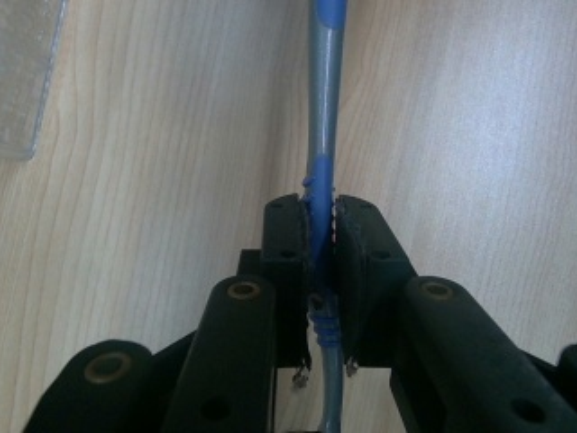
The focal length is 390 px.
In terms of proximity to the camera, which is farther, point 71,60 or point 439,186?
point 71,60

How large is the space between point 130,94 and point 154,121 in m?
0.019

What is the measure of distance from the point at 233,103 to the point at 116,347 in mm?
137

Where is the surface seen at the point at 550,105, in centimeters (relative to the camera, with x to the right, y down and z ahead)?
(10.7, -4.5, 16.0)

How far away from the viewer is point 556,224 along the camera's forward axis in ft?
0.517

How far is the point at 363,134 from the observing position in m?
0.170

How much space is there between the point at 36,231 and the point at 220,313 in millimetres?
165

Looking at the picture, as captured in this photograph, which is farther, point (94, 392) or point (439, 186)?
point (439, 186)

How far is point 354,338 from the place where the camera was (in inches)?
3.15

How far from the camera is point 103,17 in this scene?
0.190m

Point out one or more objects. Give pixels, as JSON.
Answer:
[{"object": "pen", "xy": [323, 136]}]

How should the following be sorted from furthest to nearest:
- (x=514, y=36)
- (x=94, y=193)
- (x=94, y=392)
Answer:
(x=94, y=193)
(x=514, y=36)
(x=94, y=392)

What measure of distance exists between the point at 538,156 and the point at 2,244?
249 mm

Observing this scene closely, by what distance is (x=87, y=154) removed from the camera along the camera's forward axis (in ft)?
0.613

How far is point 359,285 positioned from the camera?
7.8 centimetres

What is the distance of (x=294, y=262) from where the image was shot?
0.255 ft

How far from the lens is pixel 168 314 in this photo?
0.177m

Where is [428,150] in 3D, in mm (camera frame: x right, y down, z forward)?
(59, -28, 166)
